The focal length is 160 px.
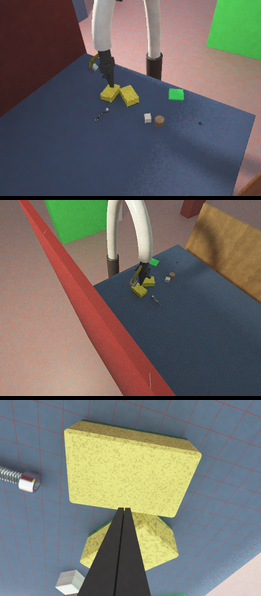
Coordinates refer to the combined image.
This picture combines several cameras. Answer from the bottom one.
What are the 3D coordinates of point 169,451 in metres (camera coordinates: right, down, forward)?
(0.024, -0.029, 0.096)

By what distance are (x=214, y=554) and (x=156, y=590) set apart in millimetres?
130

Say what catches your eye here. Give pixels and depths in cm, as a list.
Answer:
- sponge [128, 468]: 10.3 cm
- block [70, 582]: 22.8 cm

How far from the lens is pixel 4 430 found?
0.127 meters

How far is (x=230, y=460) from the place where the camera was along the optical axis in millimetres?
135

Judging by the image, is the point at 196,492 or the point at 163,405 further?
the point at 196,492

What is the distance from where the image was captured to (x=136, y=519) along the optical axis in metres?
0.140

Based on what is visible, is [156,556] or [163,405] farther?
[156,556]

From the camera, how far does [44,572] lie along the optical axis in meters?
0.253

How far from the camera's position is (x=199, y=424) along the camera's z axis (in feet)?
0.391

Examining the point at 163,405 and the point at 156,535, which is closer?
the point at 163,405

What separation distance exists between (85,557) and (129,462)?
113 millimetres

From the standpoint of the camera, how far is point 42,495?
0.163 m

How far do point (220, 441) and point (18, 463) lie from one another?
0.583 feet

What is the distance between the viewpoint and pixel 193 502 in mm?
162

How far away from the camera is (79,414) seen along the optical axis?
4.65 inches

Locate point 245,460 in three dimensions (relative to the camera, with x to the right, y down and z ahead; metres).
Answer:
(0.099, -0.032, 0.135)

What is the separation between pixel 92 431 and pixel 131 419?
0.039 m
